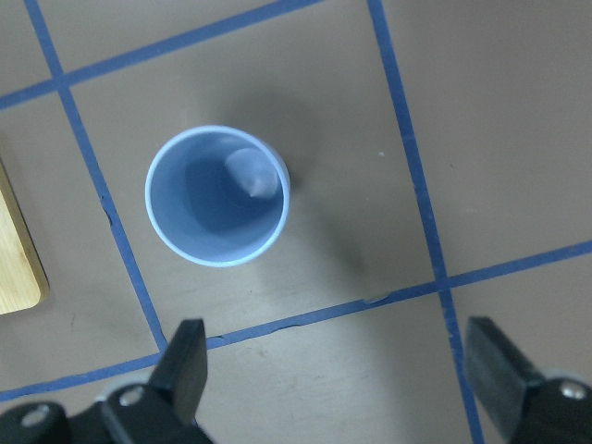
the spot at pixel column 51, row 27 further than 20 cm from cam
yes
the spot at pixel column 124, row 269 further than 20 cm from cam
yes
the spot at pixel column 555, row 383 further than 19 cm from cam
no
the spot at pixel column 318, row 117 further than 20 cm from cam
yes
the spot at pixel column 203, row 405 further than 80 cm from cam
no
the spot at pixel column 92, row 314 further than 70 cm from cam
no
